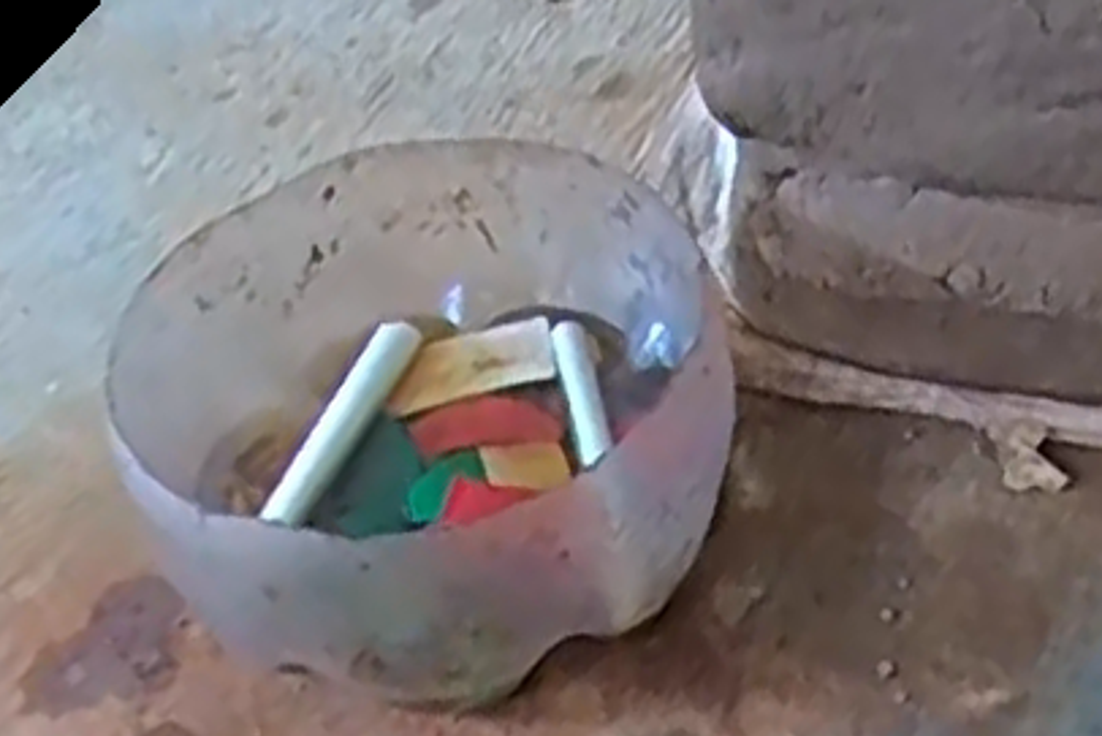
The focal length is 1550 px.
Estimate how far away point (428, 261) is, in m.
0.590
